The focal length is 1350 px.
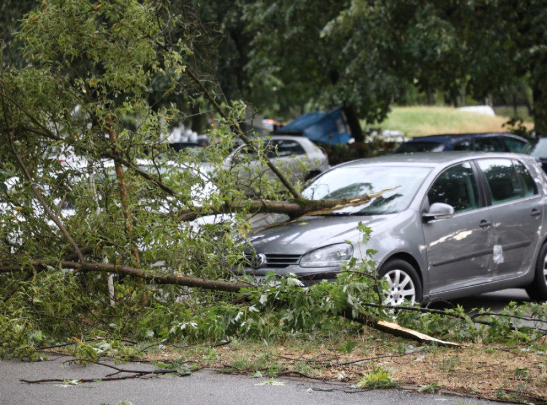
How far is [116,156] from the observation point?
40.8ft

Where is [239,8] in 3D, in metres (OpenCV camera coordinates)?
(-1.16, -6.50, 45.22)

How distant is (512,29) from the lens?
37750 millimetres

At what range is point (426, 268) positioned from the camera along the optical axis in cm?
1305

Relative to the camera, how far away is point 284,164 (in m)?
14.9

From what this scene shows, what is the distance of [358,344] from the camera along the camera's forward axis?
10.6 meters

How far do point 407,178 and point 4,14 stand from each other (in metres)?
20.8

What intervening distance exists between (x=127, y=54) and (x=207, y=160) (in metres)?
1.24

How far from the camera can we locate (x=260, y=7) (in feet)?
135

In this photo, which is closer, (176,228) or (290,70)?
(176,228)

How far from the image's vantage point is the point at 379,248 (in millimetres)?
12328

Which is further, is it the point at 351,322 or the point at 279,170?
the point at 279,170

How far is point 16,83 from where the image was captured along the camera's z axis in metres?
12.4

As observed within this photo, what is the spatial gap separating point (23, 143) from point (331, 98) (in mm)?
28912

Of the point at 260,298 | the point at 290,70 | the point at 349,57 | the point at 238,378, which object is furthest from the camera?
the point at 290,70

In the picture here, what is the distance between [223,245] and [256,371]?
3.13 meters

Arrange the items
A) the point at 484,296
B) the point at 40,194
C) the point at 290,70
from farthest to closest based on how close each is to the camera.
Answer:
the point at 290,70
the point at 484,296
the point at 40,194

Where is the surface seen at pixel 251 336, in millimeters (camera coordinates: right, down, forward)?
(-176, 1061, 10680)

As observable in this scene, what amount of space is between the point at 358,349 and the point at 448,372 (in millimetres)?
1530

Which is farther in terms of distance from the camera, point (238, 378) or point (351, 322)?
point (351, 322)

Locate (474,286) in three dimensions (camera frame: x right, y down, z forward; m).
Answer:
(2.07, 0.87, 13.89)

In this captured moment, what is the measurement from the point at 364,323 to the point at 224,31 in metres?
35.4

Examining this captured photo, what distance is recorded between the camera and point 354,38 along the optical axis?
37.3 m
